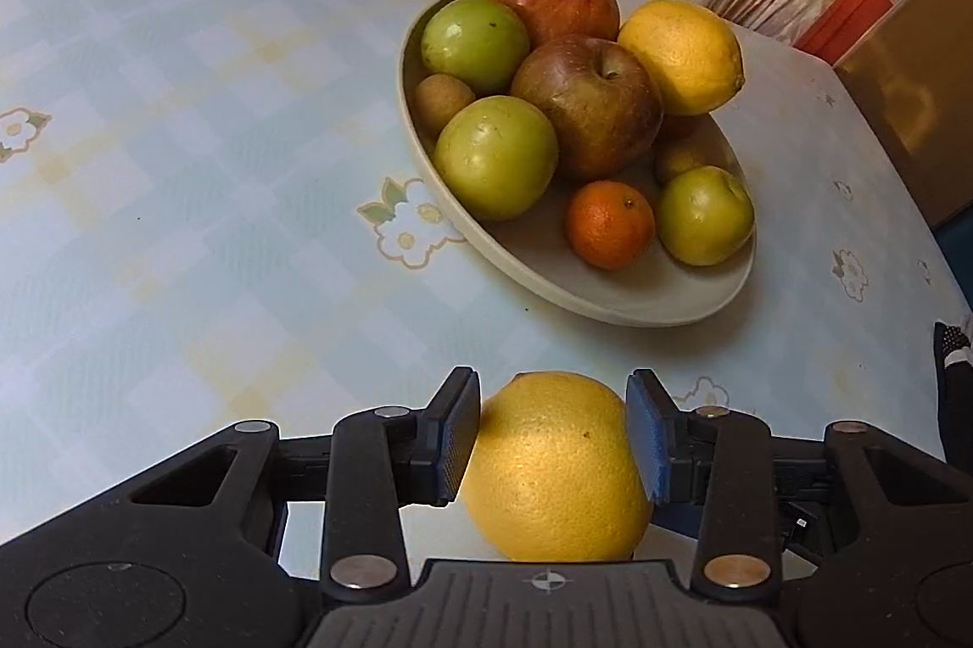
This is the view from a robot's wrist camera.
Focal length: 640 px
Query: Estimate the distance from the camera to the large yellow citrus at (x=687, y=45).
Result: 27.5 cm
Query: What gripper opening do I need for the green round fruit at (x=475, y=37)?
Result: 4.4 cm
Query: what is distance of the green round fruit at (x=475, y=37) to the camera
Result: 25.7 cm
